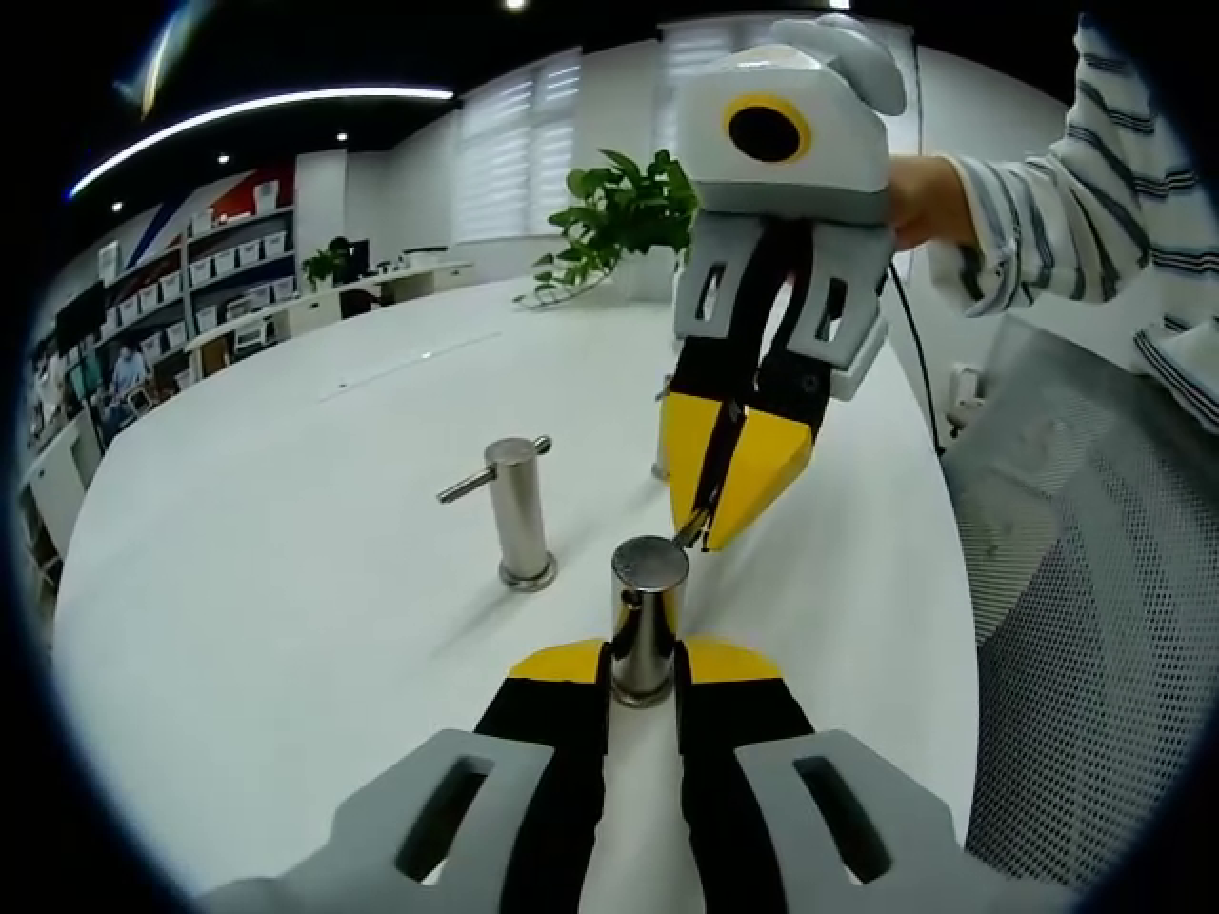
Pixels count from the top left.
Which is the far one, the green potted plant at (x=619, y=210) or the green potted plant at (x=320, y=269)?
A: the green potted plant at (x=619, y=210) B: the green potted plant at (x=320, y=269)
B
